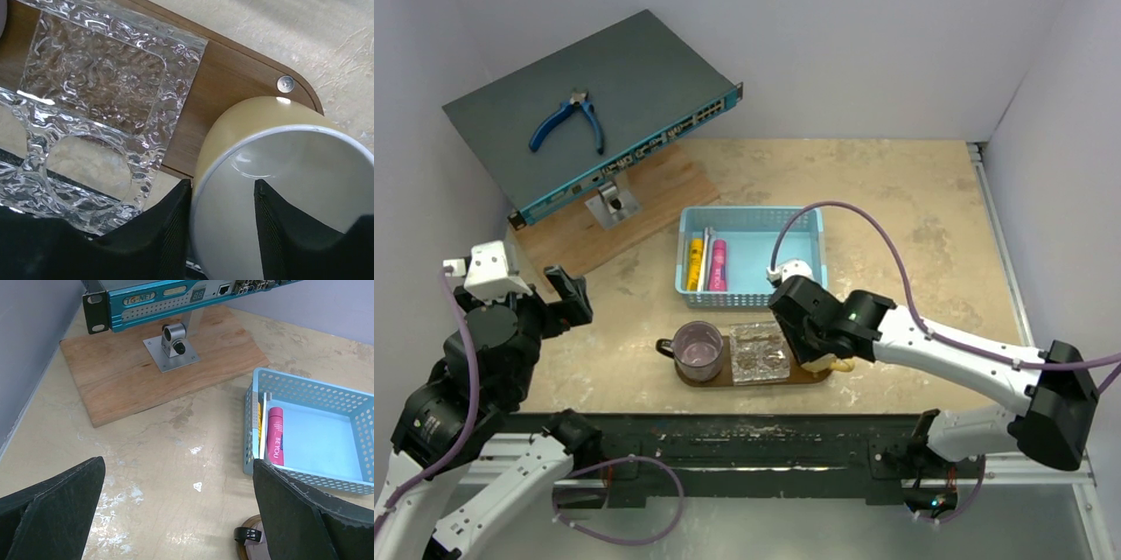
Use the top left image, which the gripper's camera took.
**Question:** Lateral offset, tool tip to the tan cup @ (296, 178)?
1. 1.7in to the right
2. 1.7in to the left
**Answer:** 1.

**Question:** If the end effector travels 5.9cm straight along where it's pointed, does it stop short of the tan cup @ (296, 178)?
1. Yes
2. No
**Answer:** 2.

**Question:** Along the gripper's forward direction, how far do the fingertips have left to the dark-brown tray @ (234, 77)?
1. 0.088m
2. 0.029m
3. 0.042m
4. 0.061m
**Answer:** 1.

